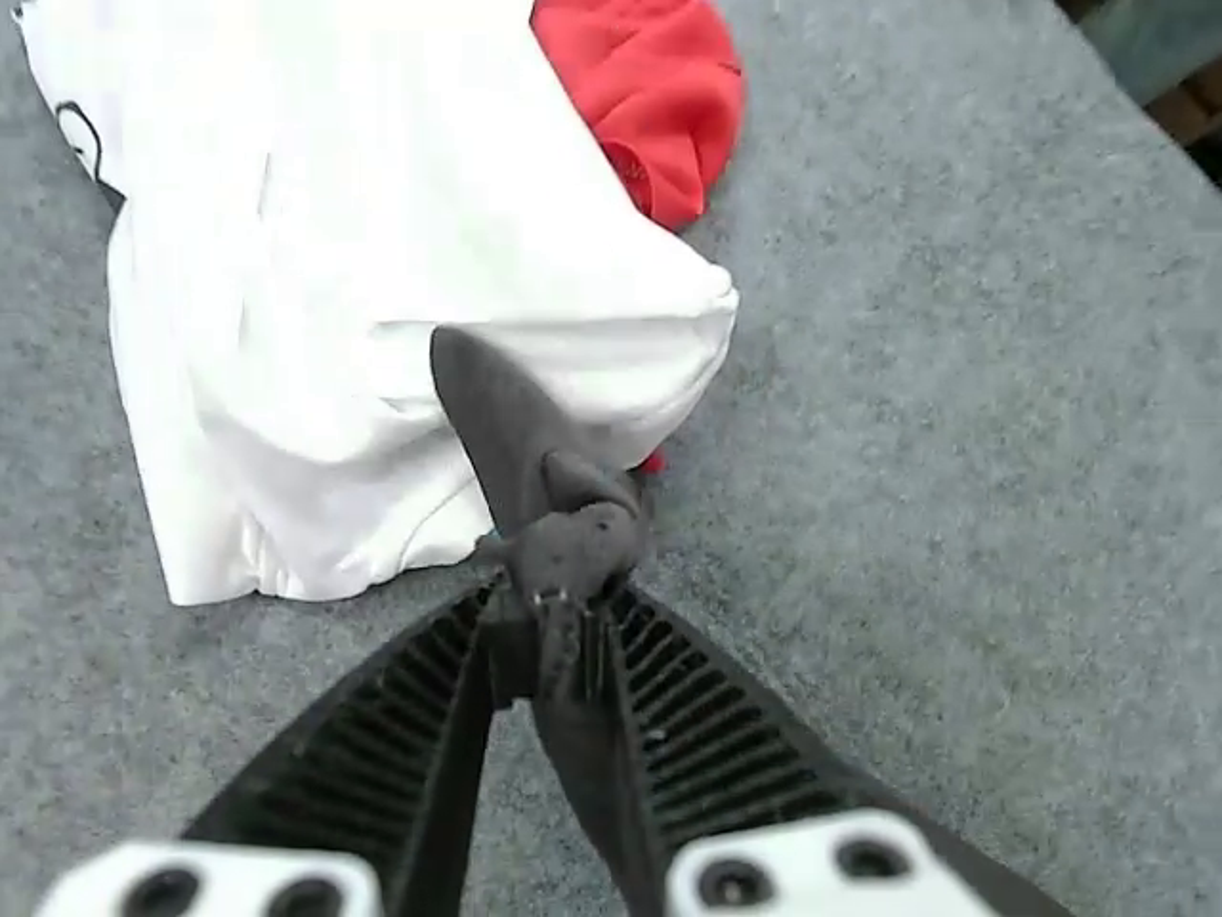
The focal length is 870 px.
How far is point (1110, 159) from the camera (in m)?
0.373
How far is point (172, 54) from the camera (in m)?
0.282
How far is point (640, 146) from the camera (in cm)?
29.2
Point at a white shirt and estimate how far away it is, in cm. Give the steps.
Position in the image: (346, 251)
Edges: (109, 319), (620, 183)
Size in pixels = sqrt((620 - 109)**2 + (319 - 183)**2) = 529 px
True size ~ 16.6 cm
Depth = focal length * true size / size in pixels = 870 * 16.6 / 529 = 27.3 cm
